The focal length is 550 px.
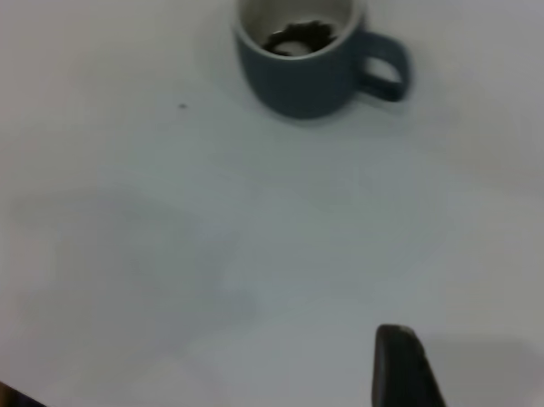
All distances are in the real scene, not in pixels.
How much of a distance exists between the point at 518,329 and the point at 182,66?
0.310 m

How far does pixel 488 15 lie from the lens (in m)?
0.420

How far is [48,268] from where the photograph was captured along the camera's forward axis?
41.7cm

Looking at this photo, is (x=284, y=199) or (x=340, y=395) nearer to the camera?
(x=340, y=395)

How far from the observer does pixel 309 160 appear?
409mm

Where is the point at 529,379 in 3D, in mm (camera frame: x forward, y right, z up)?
(350, 161, -111)

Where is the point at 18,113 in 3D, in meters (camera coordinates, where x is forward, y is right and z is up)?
(0.456, -0.207, 0.074)

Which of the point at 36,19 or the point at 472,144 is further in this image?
the point at 36,19

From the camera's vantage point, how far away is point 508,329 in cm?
35.9

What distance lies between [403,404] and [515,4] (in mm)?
408

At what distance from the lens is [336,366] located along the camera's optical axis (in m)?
0.369

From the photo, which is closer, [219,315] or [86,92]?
[219,315]

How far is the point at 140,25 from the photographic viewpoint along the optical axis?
0.459m

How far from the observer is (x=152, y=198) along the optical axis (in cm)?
41.9

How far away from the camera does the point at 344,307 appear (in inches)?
14.89

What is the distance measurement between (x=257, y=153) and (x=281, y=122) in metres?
0.030

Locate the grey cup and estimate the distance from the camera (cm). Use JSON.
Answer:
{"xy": [299, 77], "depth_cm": 35.3}

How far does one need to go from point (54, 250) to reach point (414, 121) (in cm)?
28.6
